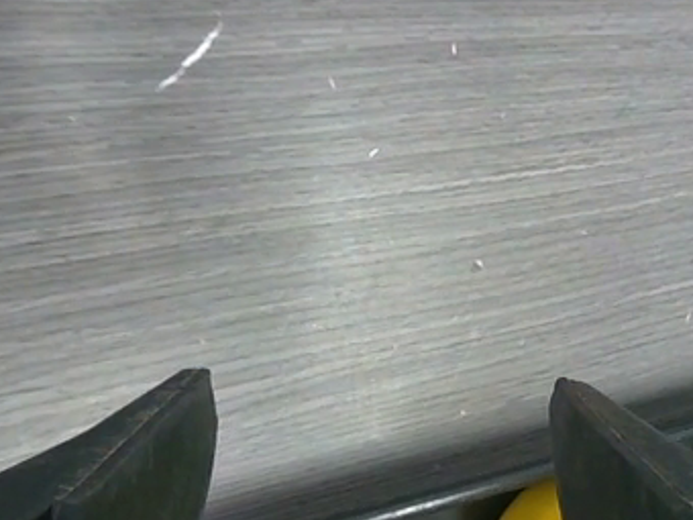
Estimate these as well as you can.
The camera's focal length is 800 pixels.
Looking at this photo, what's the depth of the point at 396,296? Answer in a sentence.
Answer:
Its depth is about 26 cm.
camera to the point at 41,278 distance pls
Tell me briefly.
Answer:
Approximately 22 cm.
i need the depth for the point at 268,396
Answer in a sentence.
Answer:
It's 25 cm away.
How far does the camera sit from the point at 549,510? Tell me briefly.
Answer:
27 cm, roughly.
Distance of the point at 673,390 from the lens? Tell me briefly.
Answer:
Around 31 cm.
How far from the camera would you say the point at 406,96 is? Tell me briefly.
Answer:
About 25 cm from the camera.
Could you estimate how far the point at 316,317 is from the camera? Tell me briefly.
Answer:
Roughly 25 cm from the viewpoint.
